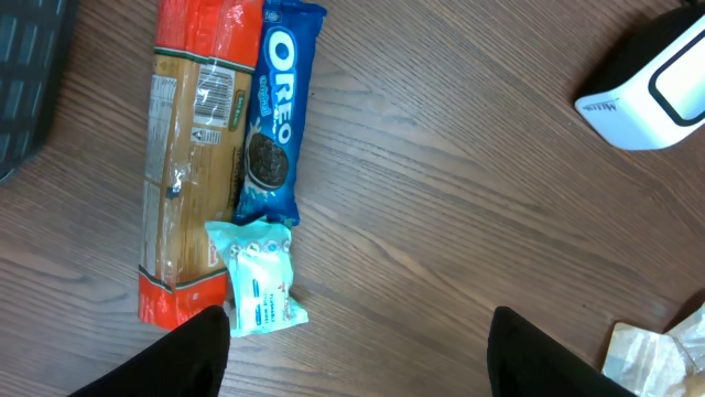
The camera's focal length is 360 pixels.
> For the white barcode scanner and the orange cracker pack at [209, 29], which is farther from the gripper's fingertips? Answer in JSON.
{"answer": "white barcode scanner"}
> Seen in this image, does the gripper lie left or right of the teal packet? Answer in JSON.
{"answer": "right"}
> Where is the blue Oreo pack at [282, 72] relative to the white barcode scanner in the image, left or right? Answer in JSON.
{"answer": "left"}
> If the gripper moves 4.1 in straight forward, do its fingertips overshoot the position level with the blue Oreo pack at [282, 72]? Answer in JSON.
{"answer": false}
